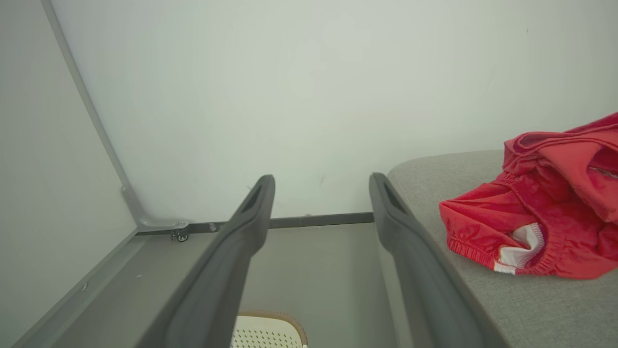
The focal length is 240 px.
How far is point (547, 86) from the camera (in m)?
0.656
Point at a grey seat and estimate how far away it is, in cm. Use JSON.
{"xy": [550, 311], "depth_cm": 21.3}
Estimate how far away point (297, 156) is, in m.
0.828
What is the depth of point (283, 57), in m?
0.693
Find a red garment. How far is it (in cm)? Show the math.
Location: (531, 224)
Edges: (528, 133), (528, 273)
Span in the image = 273 - 133 = 140 px
Real span: about 15.1 cm
Distance from the camera = focal length * real span / span in the image = 240 * 15.1 / 140 = 25.9 cm
